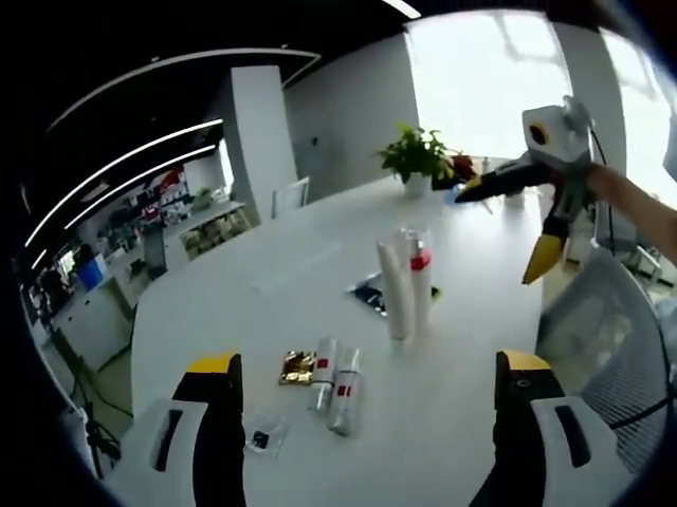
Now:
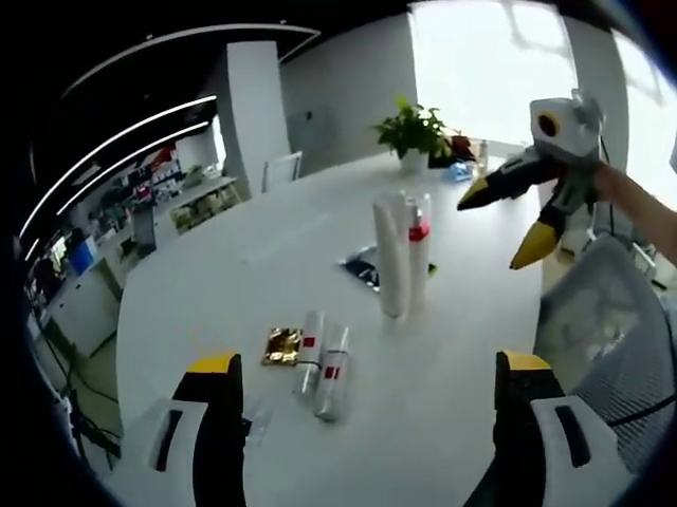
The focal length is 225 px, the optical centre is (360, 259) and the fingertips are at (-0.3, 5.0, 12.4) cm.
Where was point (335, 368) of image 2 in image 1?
[347, 387]
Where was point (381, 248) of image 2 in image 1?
[386, 279]
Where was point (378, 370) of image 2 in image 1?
[387, 389]
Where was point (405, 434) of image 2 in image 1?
[412, 446]
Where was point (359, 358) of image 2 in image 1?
[369, 380]
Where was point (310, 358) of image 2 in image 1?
[324, 378]
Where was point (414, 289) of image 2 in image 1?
[418, 315]
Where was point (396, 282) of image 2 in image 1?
[401, 309]
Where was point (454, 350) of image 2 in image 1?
[459, 370]
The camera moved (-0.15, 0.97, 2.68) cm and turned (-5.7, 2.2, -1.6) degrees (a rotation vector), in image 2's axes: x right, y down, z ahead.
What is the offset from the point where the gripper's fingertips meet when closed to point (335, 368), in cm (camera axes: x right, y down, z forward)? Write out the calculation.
Match in image 1: (347, 387)
Lens distortion: too large to triangulate
Estimated depth ~ 22.6 cm
Right of the camera ~ -2.7 cm
Down from the camera ~ 12.0 cm
From the fingertips = (right, down, depth) - fingertips = (-2.7, 12.0, 22.6) - (-0.3, 5.0, 12.4) = (-2.4, 7.0, 10.2) cm
Would the fingertips close on that exact spot? no
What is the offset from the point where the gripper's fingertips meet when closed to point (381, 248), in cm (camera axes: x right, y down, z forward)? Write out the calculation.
Match in image 1: (386, 279)
Lens distortion: small
With the camera's turn undone = (386, 279) rotated by (5.7, -2.2, 1.6) degrees = (377, 257)
Disparity in y = 257 - 248 = 9 px, too small to triangulate
Estimated depth ~ 21.9 cm
Right of the camera = (x - centre x) * depth / focal length = (381 - 360) * 21.9 / 225 = 2.0 cm
Down from the camera = (y - centre y) * depth / focal length = (248 - 259) * 21.9 / 225 = -1.1 cm
From the fingertips = (right, down, depth) - fingertips = (2.0, -1.1, 21.9) - (-0.3, 5.0, 12.4) = (2.3, -6.1, 9.5) cm
Would the fingertips close on that exact spot? no
